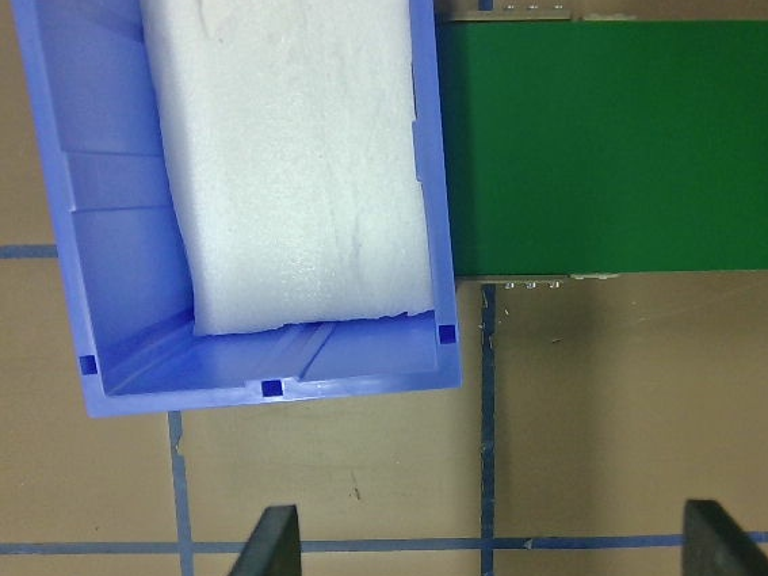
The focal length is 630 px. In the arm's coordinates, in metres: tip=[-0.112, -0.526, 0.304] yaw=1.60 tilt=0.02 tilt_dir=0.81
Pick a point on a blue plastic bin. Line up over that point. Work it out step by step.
Blue plastic bin: at (142, 363)
Where the gripper would land: (458, 361)
Error right in the image ≈ -0.183 m
Error up in the image ≈ -0.006 m
Image right, in the arm's axes = (cos(yaw), sin(yaw)) = (cos(1.60), sin(1.60)) = (-0.029, 1.000)
Image up, in the arm's axes = (-sin(yaw), cos(yaw)) = (-1.000, -0.029)
Move = error right · image right + error up · image up = -0.183 · (-0.029, 1.000) + (-0.006) · (-1.000, -0.029) = (0.011, -0.183) m
Target = tip + move = (-0.112, -0.526) + (0.011, -0.183) = (-0.101, -0.709) m
Distance to move = √(0.011² + (-0.183)²) = 0.183 m
Lined up before moving (within 0.02 m)? 0.183 ≥ 0.02, so no
